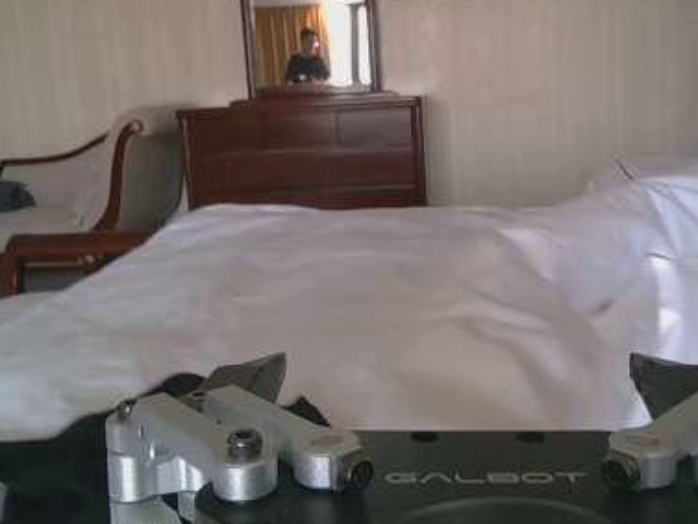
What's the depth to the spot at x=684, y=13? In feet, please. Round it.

11 feet.

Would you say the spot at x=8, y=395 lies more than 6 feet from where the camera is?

No.

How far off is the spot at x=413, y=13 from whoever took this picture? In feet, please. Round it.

12 feet.

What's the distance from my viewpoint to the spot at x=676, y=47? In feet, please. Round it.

11 feet.

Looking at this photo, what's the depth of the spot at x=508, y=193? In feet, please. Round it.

12 feet.

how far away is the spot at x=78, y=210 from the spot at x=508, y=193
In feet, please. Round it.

7 feet.

